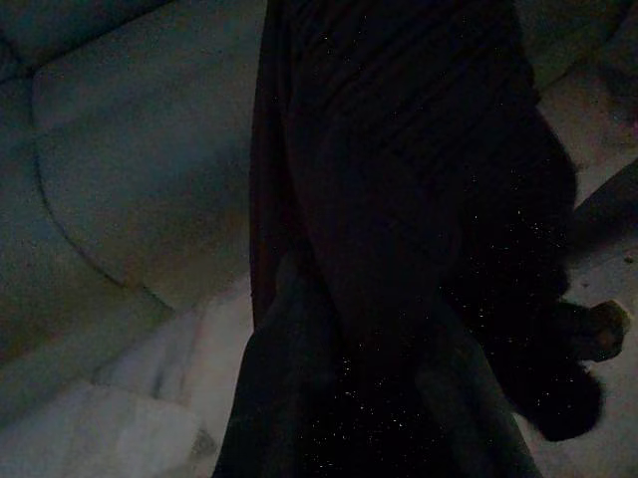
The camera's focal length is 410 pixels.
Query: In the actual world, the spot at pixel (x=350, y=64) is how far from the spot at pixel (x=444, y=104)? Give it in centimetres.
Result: ~1.6cm.
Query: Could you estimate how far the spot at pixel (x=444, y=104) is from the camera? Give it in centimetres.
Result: ~6.4cm.
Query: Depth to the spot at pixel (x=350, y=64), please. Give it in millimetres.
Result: ~66mm.
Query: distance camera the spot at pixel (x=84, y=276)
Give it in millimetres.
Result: ~508mm.
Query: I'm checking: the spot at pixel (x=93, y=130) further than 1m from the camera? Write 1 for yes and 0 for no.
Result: 0
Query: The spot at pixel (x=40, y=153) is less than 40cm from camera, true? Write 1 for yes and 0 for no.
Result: 0
